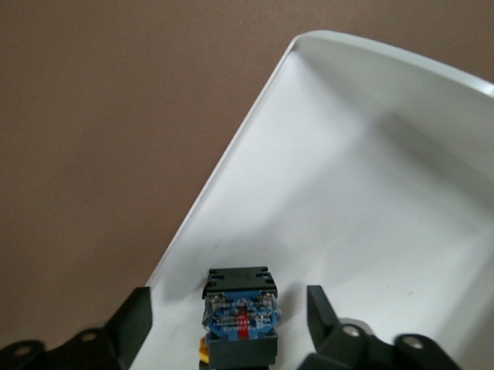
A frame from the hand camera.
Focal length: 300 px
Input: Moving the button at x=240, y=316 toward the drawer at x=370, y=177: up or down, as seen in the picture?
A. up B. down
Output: A
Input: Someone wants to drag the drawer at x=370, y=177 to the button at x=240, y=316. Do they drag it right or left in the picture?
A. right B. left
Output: B
